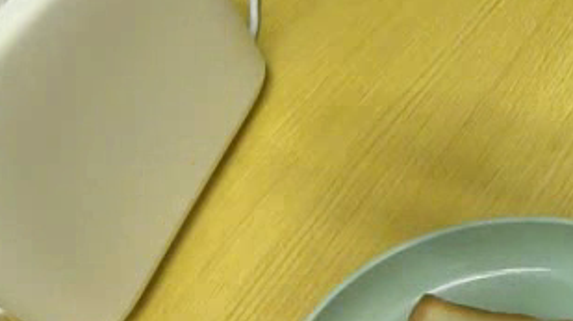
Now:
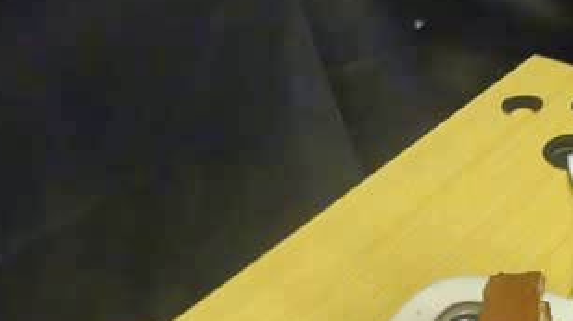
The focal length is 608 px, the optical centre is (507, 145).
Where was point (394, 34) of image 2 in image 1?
out of view
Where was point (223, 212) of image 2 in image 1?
hidden
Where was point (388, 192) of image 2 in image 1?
out of view
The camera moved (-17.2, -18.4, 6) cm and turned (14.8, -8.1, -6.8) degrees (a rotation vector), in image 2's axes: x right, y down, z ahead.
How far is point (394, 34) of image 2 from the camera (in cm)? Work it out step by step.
Match in image 1: out of view, so can't triangulate
Depth ≈ 90.6 cm
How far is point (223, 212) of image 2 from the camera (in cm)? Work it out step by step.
Match in image 1: hidden, so can't triangulate
Depth ≈ 82.7 cm
